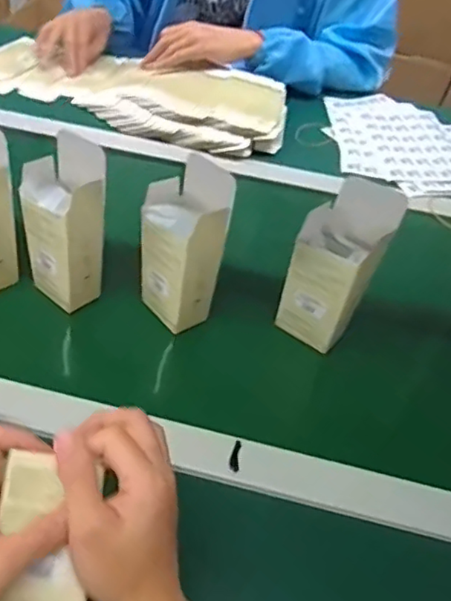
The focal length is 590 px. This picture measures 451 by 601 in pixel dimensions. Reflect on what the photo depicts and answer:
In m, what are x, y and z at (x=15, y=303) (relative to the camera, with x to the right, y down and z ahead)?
(-0.229, 0.003, 0.622)

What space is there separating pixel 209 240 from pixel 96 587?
0.287 metres

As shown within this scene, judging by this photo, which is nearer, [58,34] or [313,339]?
[313,339]

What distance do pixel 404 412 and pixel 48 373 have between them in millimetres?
367

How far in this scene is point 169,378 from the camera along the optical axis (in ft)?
2.129

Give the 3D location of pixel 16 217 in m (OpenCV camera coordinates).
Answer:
(-0.195, -0.078, 0.537)

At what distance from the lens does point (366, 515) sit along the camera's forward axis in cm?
45.2

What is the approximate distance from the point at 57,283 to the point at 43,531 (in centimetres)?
26.8

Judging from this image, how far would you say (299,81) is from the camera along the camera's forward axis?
93.0 cm

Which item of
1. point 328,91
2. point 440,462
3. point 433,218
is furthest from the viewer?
point 328,91

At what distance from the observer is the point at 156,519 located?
0.329 meters

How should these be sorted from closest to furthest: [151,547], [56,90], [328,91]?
[151,547]
[56,90]
[328,91]

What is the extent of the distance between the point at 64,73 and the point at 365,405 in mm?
667

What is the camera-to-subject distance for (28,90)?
0.854 metres

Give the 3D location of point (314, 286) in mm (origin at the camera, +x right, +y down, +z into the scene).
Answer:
(77, -12, 533)

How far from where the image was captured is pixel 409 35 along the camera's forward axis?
6.674ft

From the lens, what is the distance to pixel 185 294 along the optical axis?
532 millimetres

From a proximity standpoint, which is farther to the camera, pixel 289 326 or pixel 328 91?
pixel 328 91

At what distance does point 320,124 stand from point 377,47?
19.0 cm

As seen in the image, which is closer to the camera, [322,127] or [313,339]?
[313,339]

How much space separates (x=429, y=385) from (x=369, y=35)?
0.646m

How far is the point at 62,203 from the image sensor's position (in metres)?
0.487

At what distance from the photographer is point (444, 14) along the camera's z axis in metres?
1.963
